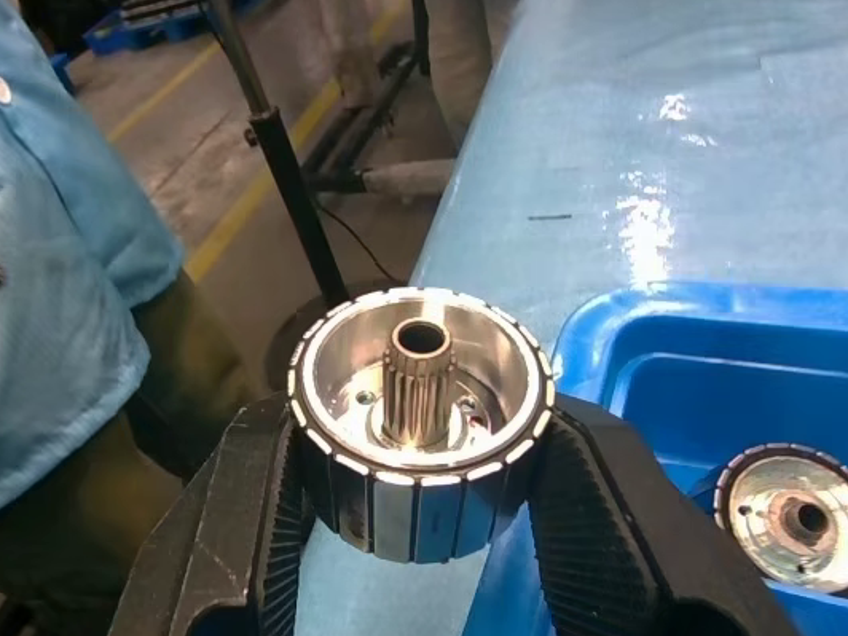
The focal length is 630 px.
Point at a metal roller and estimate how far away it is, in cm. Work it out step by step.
Position in the image: (423, 392)
Opposite edges: (402, 289), (453, 557)
Size in pixels = √((453 - 402)² + (557 - 289)²) = 273 px
Physical size ≈ 4.0 cm
Distance from the camera = focal length · physical size / size in pixels = 630 · 4.0 / 273 = 9.2 cm
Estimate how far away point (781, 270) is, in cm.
25.5
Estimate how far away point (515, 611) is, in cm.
11.4
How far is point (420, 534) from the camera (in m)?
0.09
